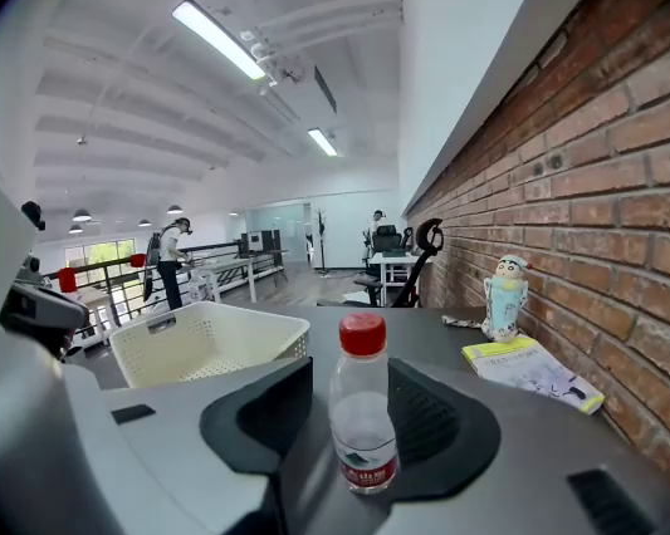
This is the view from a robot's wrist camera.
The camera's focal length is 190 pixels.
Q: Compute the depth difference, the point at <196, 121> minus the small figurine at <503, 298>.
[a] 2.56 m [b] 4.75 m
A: a
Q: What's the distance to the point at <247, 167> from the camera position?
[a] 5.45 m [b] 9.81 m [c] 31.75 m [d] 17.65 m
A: a
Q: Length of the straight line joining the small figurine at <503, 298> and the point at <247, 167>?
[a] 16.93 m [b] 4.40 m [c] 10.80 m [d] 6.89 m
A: d
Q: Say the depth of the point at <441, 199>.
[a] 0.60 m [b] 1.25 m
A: b
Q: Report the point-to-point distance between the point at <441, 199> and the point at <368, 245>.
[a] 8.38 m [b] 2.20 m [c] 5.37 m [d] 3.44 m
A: d
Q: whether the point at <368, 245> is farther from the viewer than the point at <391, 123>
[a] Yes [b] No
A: a
